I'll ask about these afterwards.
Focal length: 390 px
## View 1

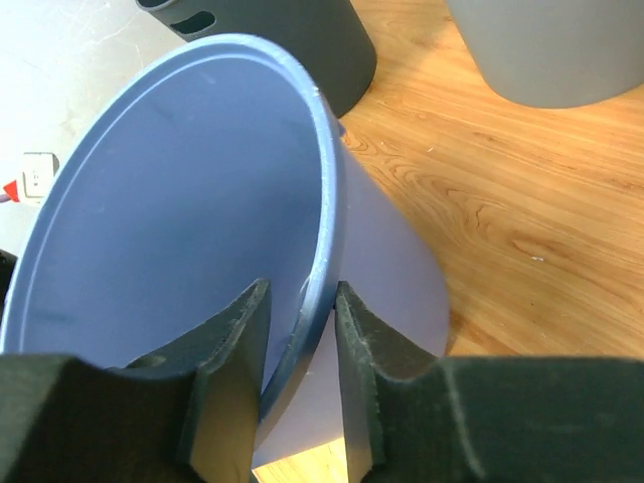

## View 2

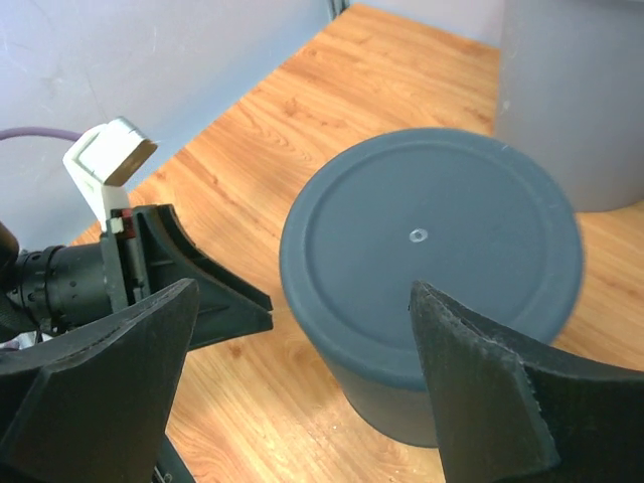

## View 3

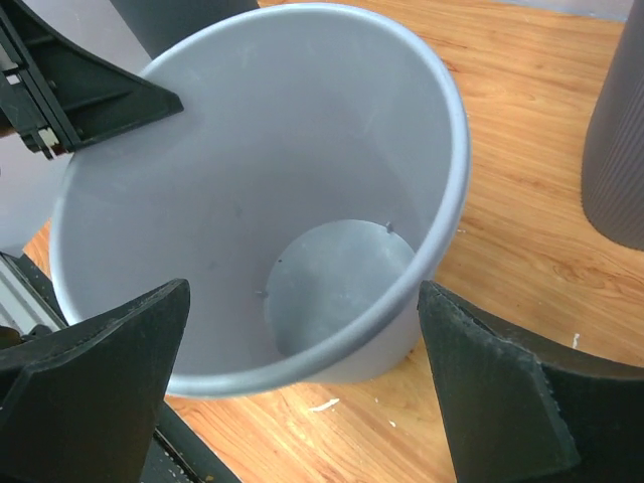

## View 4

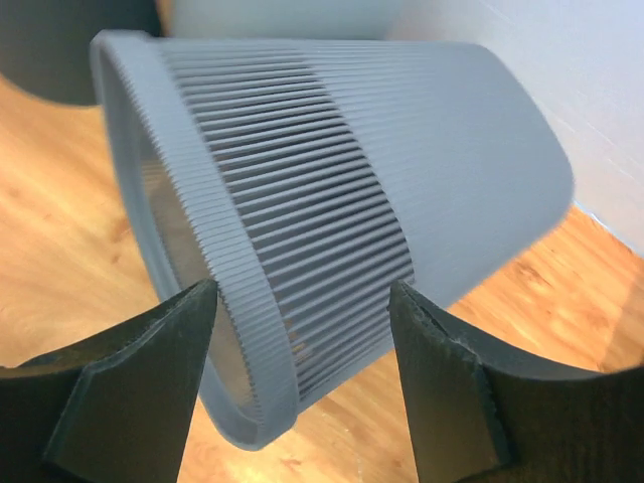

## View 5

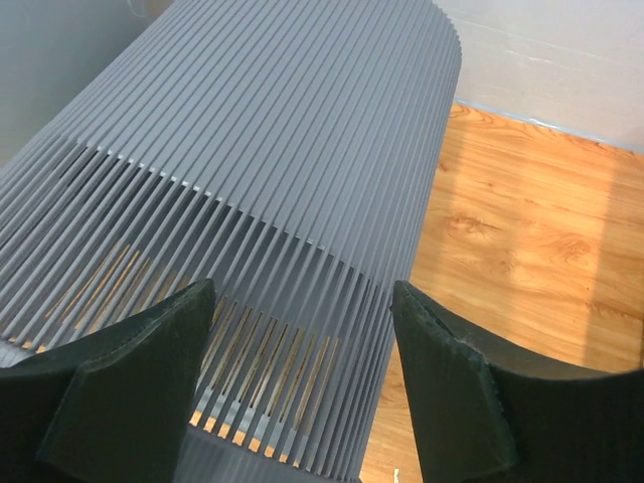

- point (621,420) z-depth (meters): 0.043
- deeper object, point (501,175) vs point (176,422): point (501,175)
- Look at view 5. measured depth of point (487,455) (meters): 0.069
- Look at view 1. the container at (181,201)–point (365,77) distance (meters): 0.325
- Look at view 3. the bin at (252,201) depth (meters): 0.383
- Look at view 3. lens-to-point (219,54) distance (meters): 0.283
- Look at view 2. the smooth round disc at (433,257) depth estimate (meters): 0.201
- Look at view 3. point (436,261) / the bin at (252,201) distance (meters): 0.255
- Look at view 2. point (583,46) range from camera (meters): 0.280
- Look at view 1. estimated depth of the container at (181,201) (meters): 0.288
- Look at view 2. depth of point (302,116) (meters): 0.629
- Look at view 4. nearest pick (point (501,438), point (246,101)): point (501,438)
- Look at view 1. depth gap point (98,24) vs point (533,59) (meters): 0.256
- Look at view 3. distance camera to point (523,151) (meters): 0.458
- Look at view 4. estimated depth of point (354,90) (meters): 0.216
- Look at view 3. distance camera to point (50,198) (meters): 0.683
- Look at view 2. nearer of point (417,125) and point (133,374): point (133,374)
